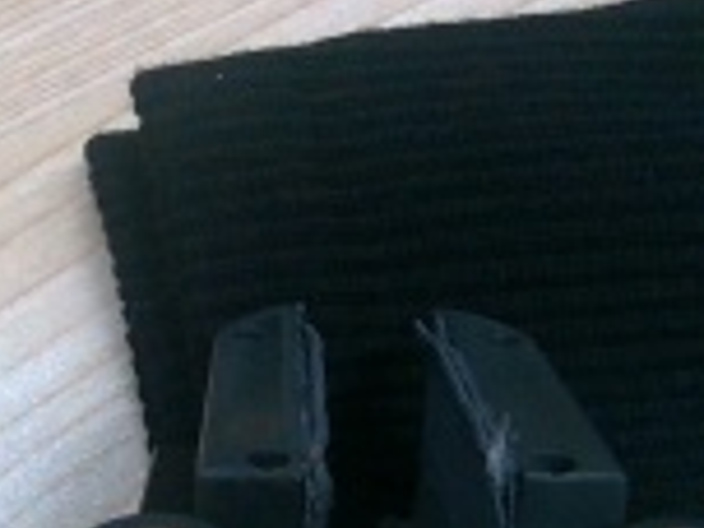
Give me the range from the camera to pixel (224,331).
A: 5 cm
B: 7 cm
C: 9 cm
C
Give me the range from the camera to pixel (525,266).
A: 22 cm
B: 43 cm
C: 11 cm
C
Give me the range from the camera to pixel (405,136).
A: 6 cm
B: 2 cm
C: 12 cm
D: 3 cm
C
